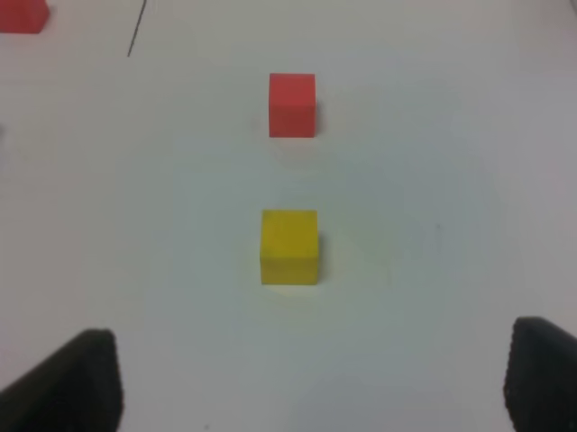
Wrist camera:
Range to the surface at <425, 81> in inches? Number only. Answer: 21.2
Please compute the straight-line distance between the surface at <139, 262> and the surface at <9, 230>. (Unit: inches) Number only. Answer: 4.2
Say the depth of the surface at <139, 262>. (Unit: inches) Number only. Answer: 16.1
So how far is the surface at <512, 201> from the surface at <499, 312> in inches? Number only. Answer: 4.2
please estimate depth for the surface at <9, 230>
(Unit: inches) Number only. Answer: 16.8
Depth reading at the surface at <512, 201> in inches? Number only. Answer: 17.7
